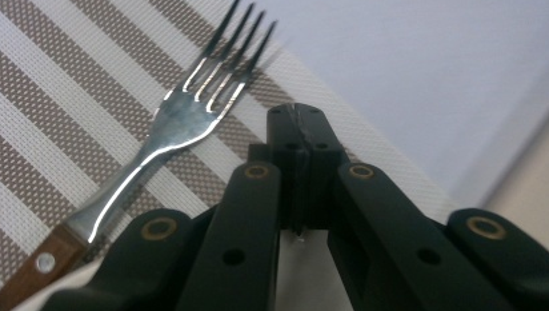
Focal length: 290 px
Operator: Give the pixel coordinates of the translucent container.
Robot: I don't see the translucent container anywhere in the frame.
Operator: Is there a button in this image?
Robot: No
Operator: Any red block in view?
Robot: No
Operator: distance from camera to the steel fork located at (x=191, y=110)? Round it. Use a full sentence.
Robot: The distance between the lens and the steel fork located at (x=191, y=110) is 5 inches.
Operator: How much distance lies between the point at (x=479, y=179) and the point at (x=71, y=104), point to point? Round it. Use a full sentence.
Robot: The distance of the point at (x=479, y=179) from the point at (x=71, y=104) is about 7 inches.
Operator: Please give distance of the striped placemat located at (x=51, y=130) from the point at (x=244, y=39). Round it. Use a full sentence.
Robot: The Euclidean distance from the striped placemat located at (x=51, y=130) to the point at (x=244, y=39) measures 4 inches.
